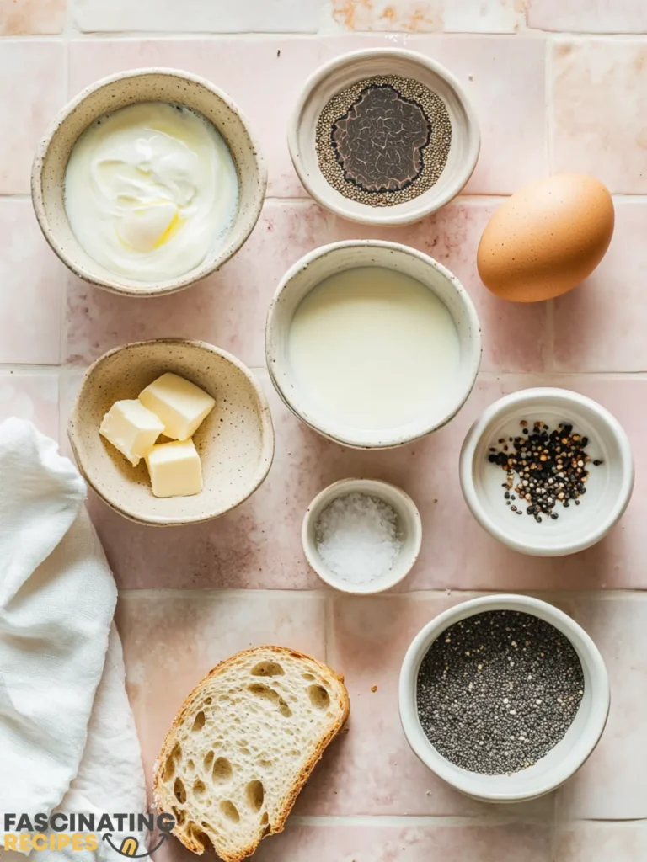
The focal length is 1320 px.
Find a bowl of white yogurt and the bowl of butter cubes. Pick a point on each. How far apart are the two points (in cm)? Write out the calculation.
Bowl of white yogurt: pixel (147, 182), depth ≈ 52.1 cm
Bowl of butter cubes: pixel (172, 432), depth ≈ 53.2 cm
Difference in the image plane ≈ 9.9 cm
Depth difference = 53.2 − 52.1 = 1.1 cm
Total distance = √(difference in the image plane² + depth difference²) = √(9.9² + 1.1²) = 10.0 cm
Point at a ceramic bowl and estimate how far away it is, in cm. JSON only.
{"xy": [112, 102], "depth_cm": 52.2}
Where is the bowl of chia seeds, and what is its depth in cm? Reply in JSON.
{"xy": [503, 697], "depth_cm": 53.2}
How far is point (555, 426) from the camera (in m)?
0.55
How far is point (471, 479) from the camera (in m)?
0.52
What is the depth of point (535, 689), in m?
0.53
